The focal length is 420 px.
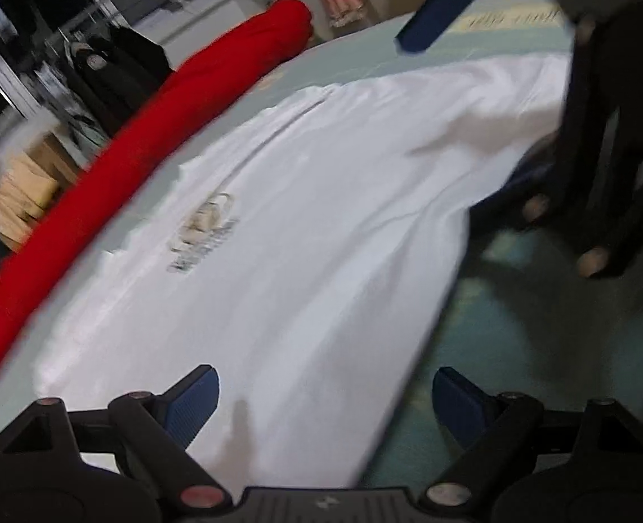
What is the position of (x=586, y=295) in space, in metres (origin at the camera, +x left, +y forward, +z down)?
(-0.103, 0.139, 0.013)

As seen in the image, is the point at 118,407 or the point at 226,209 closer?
the point at 118,407

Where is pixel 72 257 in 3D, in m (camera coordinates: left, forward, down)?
(0.467, 0.684, -0.010)

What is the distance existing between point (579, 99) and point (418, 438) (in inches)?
4.93

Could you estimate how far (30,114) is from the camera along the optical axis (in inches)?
75.86

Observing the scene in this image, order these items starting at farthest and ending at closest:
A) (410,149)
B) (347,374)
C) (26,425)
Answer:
(410,149) > (347,374) > (26,425)

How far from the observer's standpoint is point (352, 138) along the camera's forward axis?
314 millimetres

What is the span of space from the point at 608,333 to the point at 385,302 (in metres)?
0.09

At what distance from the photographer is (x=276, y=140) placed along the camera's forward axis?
0.41 meters

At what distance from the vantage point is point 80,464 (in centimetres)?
6.0

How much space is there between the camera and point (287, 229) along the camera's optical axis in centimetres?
26.6

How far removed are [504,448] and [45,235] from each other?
841 mm

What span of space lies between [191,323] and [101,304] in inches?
7.35

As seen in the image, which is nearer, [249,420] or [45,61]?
[249,420]

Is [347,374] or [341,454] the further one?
[347,374]

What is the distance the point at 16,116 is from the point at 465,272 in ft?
8.86

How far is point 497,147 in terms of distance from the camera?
21.3cm

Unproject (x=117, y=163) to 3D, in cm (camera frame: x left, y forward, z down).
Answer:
(40.8, 75.3, -19.8)

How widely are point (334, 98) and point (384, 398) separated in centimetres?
34.0

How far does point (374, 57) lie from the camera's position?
21.45 inches

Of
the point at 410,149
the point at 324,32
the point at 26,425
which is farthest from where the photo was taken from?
the point at 324,32

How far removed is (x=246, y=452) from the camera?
0.16 meters

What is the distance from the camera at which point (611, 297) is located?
13.2cm
